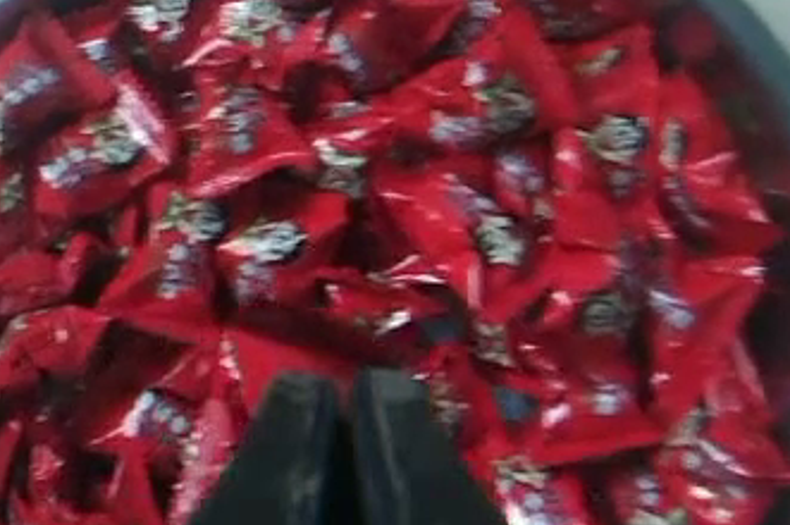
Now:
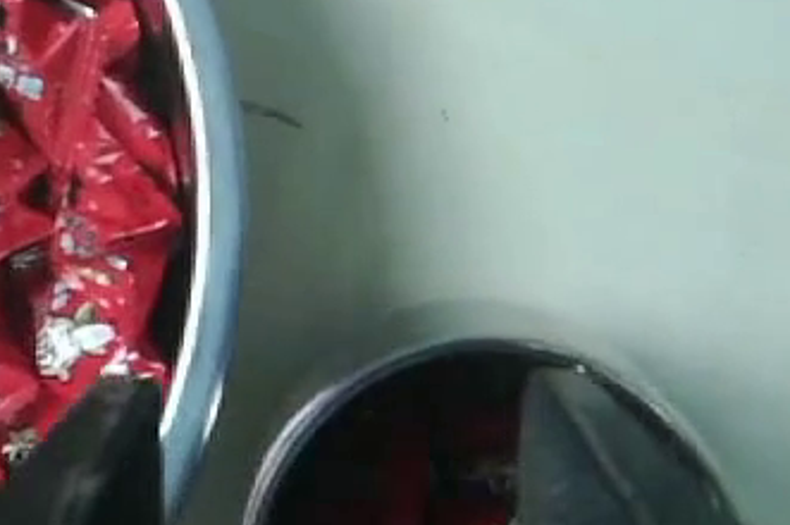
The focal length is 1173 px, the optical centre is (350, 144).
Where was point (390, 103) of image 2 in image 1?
out of view
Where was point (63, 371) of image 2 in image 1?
out of view
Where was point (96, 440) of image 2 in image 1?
on the gripper
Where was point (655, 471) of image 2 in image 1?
on the gripper
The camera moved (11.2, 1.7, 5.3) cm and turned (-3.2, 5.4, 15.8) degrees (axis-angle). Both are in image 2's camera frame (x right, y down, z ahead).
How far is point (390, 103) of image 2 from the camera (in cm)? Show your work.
Same point in image 1: out of view, so can't triangulate
Depth by eye ≈ 23.6 cm
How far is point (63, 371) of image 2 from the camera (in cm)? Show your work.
Same point in image 1: out of view, so can't triangulate
Depth by eye ≈ 21.1 cm
